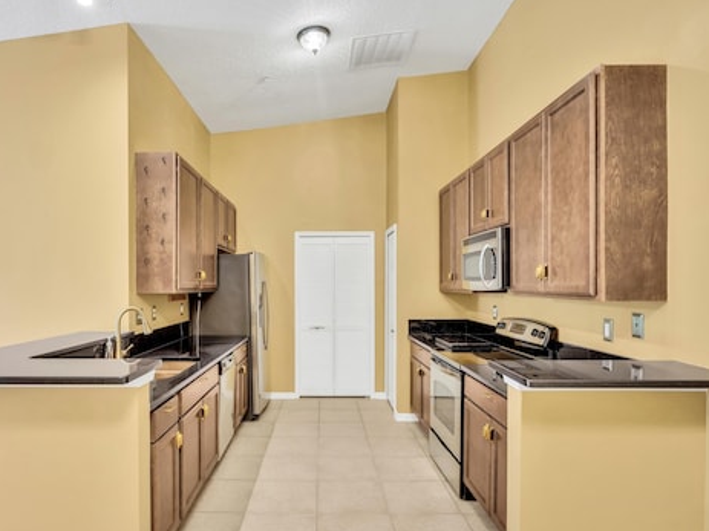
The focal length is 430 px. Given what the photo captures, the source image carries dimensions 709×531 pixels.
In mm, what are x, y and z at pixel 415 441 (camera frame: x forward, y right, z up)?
(3795, 530, -1579)

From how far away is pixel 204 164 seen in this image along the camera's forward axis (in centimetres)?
482

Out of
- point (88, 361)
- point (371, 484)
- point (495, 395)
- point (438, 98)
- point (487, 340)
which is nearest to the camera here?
point (88, 361)

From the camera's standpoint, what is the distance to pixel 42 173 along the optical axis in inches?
111

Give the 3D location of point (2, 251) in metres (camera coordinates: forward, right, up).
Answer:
(2.80, -2.51, 0.10)

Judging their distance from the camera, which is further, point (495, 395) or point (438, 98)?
point (438, 98)

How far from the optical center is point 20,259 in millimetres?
2804

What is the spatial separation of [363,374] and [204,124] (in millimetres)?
3489

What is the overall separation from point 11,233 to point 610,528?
381 centimetres

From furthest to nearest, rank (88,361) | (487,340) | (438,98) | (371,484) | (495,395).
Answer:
1. (438,98)
2. (487,340)
3. (371,484)
4. (495,395)
5. (88,361)

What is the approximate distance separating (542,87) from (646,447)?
2.35 m

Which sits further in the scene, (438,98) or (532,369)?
(438,98)

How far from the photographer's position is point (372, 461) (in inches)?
131

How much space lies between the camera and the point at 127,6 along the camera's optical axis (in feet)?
8.84

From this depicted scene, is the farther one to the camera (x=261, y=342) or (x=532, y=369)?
(x=261, y=342)

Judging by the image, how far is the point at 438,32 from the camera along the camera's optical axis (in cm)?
377

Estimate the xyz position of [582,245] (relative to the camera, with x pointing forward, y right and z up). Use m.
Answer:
(2.04, 1.01, 0.08)

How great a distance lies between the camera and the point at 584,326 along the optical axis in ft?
8.64

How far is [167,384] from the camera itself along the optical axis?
7.00ft

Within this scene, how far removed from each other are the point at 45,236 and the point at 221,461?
2.12m

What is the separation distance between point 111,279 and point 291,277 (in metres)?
2.51

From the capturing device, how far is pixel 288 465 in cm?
317

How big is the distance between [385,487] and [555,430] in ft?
5.23
